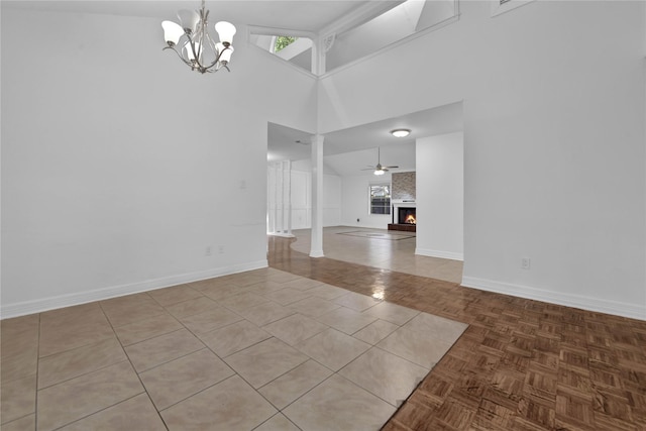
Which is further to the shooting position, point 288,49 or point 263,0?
point 288,49

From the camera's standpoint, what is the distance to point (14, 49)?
92.8 inches

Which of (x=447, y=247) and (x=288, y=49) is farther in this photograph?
(x=288, y=49)

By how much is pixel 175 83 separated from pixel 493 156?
3.98 m

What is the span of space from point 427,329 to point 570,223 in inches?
76.2

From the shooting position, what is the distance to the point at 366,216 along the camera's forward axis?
11.7 meters

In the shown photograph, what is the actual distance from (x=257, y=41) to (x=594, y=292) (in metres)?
8.23

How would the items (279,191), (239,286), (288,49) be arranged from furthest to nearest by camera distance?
(279,191) > (288,49) > (239,286)

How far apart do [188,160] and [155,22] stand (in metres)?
1.60

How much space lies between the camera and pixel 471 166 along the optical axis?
10.6ft

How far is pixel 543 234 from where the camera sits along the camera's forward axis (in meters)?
2.78

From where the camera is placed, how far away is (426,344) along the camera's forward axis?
74.5 inches

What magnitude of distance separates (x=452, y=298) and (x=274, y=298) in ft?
6.44

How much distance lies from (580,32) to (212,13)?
4.10 meters

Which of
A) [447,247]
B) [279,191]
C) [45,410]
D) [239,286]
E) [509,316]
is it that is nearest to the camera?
[45,410]

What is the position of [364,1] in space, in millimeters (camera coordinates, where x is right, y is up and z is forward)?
(649, 3313, 4012)

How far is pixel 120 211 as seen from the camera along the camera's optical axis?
2.88 metres

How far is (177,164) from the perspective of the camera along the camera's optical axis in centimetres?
327

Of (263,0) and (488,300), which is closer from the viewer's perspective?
(488,300)

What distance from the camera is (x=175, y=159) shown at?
3254 mm

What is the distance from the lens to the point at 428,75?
3479 millimetres

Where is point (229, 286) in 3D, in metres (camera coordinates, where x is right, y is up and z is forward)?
(-1.17, -0.88, 3.24)

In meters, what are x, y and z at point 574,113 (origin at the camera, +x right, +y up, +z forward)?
(2.51, 1.02, 2.58)
